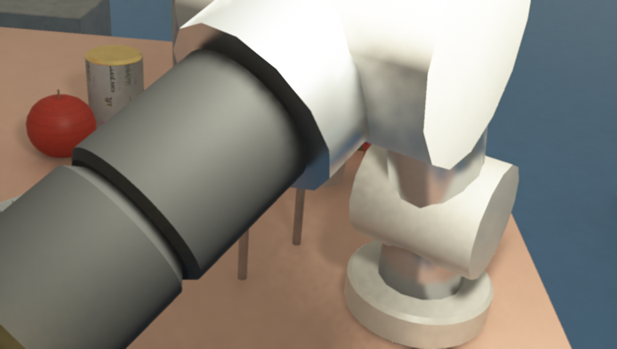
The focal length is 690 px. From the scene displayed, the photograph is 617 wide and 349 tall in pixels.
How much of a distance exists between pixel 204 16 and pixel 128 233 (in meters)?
0.09

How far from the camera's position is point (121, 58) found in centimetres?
88.8

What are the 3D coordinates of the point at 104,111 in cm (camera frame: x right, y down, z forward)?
(-27.0, -8.3, 90.6)

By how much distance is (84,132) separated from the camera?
84.2cm

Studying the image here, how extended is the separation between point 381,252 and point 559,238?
1502 mm

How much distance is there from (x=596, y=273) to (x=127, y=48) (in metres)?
1.43

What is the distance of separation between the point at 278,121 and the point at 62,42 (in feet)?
3.74

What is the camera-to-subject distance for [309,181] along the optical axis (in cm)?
27.1

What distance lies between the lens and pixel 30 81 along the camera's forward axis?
108.5 cm

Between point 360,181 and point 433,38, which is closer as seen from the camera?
point 433,38

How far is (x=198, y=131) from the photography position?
0.22m

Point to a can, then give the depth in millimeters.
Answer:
(113, 79), 885 millimeters

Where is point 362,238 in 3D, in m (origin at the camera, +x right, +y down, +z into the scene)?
(0.060, 0.071, 0.758)

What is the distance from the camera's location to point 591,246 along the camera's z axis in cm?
195.4

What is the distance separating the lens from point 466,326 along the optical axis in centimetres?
60.2

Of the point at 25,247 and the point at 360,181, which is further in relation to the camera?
the point at 360,181

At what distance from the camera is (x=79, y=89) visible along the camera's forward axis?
1070 millimetres

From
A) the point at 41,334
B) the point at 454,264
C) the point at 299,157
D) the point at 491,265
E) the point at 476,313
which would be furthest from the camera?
the point at 491,265
